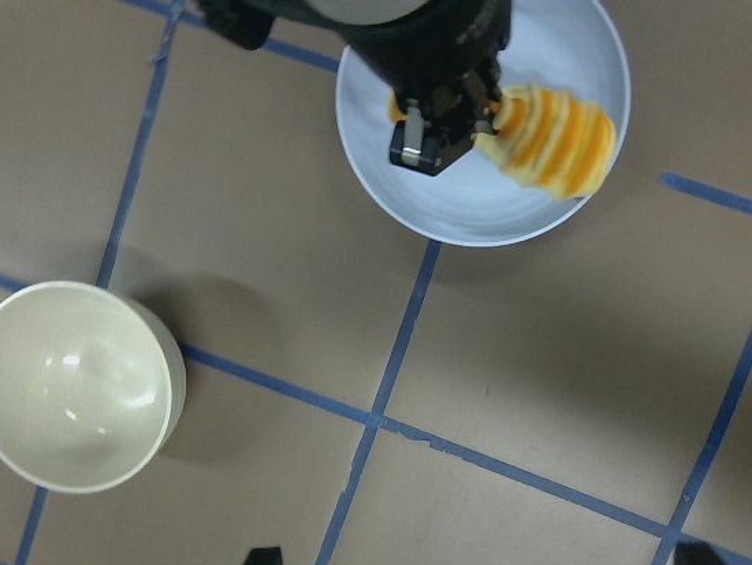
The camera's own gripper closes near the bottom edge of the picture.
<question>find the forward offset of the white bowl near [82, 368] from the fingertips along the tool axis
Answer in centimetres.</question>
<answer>about 33.6 cm</answer>
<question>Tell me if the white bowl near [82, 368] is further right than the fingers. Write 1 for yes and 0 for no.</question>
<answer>0</answer>
